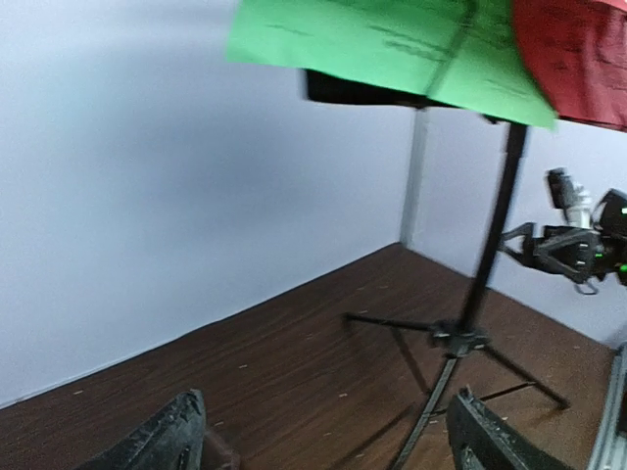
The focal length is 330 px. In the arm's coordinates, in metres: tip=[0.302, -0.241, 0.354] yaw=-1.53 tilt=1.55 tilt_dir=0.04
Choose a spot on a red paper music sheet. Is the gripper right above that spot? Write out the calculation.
Red paper music sheet: at (571, 41)
Where the gripper would land: below the image
Error right in the image ≈ 0.132 m
Error up in the image ≈ 0.107 m
Image right, in the arm's axes = (cos(yaw), sin(yaw)) = (cos(-1.53), sin(-1.53)) = (0.041, -0.999)
Image up, in the arm's axes = (-sin(yaw), cos(yaw)) = (0.999, 0.041)
Move = error right × image right + error up × image up = 0.132 × (0.041, -0.999) + 0.107 × (0.999, 0.041) = (0.112, -0.127) m
Goal = tip + move = (0.302, -0.241) + (0.112, -0.127) = (0.414, -0.368) m
Length of the move = √(0.112² + (-0.127)²) = 0.169 m
Lined up (within 0.02 m)? 0.169 ≥ 0.02, so no
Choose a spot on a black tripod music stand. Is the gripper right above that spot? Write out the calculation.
Black tripod music stand: at (458, 337)
Where the gripper would land: below the image
Error right in the image ≈ 0.158 m
Error up in the image ≈ 0.206 m
Image right, in the arm's axes = (cos(yaw), sin(yaw)) = (cos(-1.53), sin(-1.53)) = (0.041, -0.999)
Image up, in the arm's axes = (-sin(yaw), cos(yaw)) = (0.999, 0.041)
Move = error right × image right + error up × image up = 0.158 × (0.041, -0.999) + 0.206 × (0.999, 0.041) = (0.212, -0.149) m
Goal = tip + move = (0.302, -0.241) + (0.212, -0.149) = (0.514, -0.390) m
Length of the move = √(0.212² + (-0.149)²) = 0.259 m
Lined up (within 0.02 m)? 0.259 ≥ 0.02, so no
